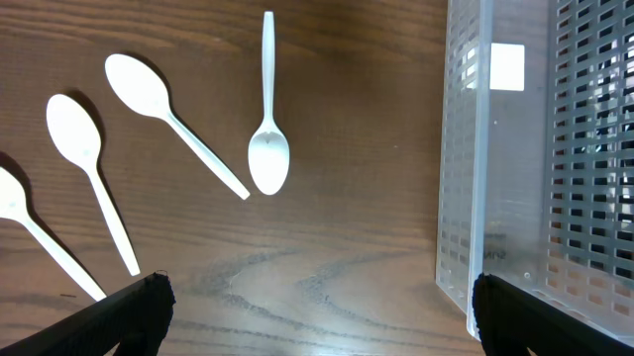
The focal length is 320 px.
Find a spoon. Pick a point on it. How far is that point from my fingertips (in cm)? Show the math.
Where the fingertips would meet: at (316, 292), depth ~ 9.5 cm
Spoon: at (140, 88), depth ~ 28.7 cm
Forward = object depth - fingertip depth = 28.7 - 9.5 = 19.2 cm
Right of the fingertips ~ -16.0 cm
Down from the fingertips ~ -11.5 cm
Distance = sqrt(forward**2 + right**2 + down**2) = sqrt(19.2**2 + (-16.0)**2 + (-11.5)**2) = 27.5 cm
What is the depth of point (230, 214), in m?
0.294
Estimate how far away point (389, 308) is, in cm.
30.1
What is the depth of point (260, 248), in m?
0.295
